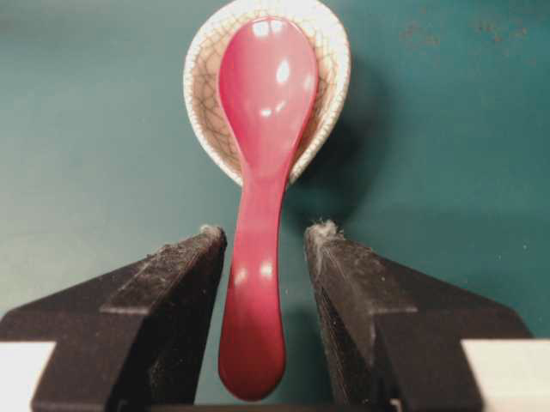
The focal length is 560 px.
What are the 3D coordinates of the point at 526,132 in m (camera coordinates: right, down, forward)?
(0.095, -0.030, 0.207)

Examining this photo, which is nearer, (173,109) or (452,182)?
(452,182)

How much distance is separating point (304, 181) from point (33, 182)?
0.12m

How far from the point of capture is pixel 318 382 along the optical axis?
0.580 feet

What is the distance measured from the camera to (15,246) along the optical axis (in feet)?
0.74

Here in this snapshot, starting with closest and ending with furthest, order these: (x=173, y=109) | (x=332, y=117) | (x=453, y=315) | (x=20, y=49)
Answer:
1. (x=453, y=315)
2. (x=332, y=117)
3. (x=173, y=109)
4. (x=20, y=49)

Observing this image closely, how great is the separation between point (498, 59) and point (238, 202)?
0.394ft

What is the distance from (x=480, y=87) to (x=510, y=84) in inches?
0.43

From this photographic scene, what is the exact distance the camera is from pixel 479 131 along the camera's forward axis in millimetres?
211

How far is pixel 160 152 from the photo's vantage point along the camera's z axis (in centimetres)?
23.5

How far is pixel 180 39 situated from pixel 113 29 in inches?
1.54

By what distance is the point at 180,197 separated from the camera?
222mm

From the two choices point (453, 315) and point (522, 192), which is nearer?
point (453, 315)

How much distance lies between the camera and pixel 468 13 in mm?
241

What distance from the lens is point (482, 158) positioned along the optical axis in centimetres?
20.5

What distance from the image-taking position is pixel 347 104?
22.9 cm

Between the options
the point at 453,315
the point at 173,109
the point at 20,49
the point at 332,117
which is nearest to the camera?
the point at 453,315

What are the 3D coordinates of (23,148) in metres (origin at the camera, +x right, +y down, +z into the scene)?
(-0.111, -0.029, 0.251)

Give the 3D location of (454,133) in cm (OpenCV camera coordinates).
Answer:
(6.9, -3.1, 21.3)

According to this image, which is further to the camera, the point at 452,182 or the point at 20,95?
the point at 20,95

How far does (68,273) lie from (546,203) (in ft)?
0.58

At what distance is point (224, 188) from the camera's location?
0.22 m

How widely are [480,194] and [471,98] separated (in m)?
0.04
